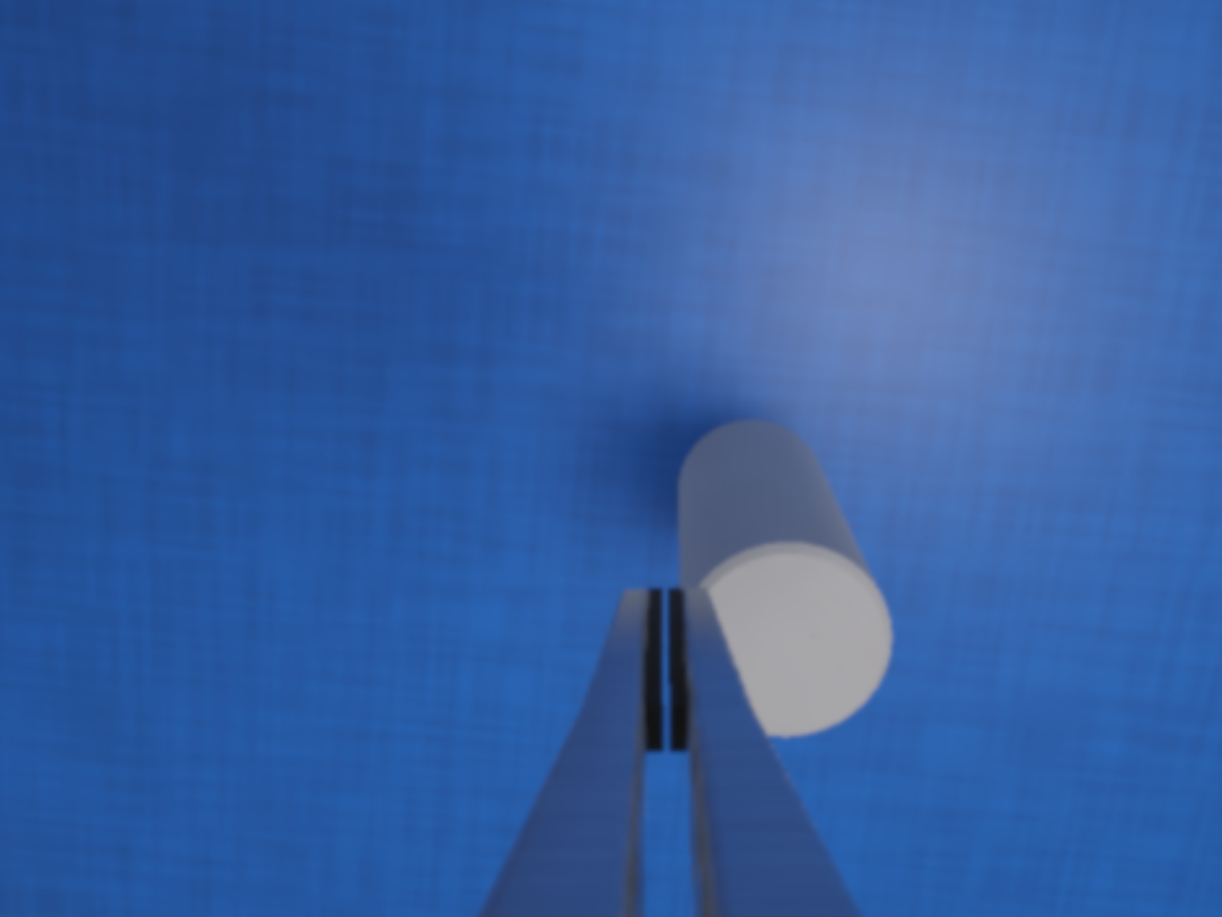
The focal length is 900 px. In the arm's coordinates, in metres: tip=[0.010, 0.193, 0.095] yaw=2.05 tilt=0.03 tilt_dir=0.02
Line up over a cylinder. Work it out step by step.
Cylinder: at (780, 576)
Going straight down, the gripper lands at: (668, 412)
Offset right in the image ≈ 0.021 m
Offset up in the image ≈ -0.007 m
Image right, in the arm's axes = (cos(yaw), sin(yaw)) = (cos(2.05), sin(2.05)) = (-0.461, 0.887)
Image up, in the arm's axes = (-sin(yaw), cos(yaw)) = (-0.887, -0.461)
Move = offset right * image right + offset up * image up = 0.021 * (-0.461, 0.887) + (-0.007) * (-0.887, -0.461) = (-0.003, 0.022) m
New position = tip + move = (0.010, 0.193) + (-0.003, 0.022) = (0.007, 0.215) m
Length of the move = sqrt((-0.003)^2 + 0.022^2) = 0.022 m
Lined up to begin with (within 0.02 m)? 0.022 >= 0.02, so no
